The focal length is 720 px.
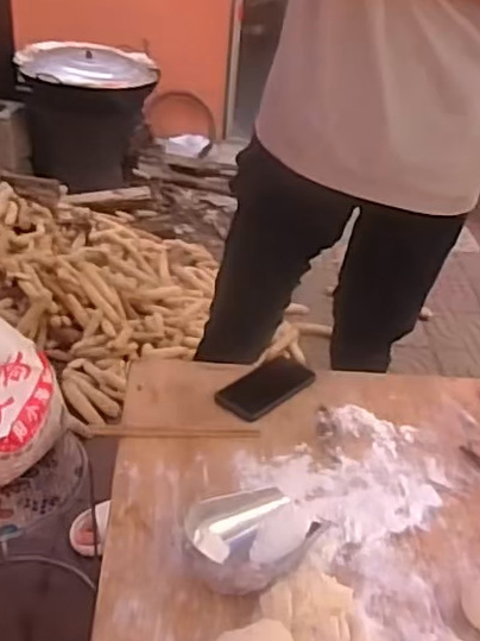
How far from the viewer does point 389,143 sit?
1.088 metres

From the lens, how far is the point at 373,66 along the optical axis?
1.055m

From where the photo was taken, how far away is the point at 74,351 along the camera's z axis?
2.111 meters

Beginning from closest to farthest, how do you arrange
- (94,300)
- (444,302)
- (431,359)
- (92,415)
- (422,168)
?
(422,168) < (92,415) < (94,300) < (431,359) < (444,302)

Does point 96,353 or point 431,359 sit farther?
point 431,359

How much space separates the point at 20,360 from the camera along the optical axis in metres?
1.016

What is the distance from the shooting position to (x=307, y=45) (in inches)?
43.33

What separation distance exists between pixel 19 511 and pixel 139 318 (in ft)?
4.055

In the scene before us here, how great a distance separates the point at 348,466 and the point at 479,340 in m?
1.700

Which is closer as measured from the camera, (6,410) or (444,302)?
(6,410)

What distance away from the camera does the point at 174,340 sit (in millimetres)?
2184

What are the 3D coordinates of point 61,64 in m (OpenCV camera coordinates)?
(-0.648, -0.921, 2.763)

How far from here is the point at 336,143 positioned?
3.659 feet

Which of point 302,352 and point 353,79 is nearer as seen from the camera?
point 353,79

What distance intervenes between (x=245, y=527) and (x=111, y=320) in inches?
53.65

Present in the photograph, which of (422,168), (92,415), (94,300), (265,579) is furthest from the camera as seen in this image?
(94,300)

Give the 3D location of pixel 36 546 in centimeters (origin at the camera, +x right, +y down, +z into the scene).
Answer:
(-44.2, 49.2, 154.8)

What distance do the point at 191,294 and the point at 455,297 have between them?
999 millimetres

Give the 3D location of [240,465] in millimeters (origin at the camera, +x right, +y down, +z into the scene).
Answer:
(1, 194, 946)

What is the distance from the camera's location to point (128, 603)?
0.745m

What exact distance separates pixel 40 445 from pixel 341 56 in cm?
70.8

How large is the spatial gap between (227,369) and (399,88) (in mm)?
480

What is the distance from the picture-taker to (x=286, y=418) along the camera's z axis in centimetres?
104.0
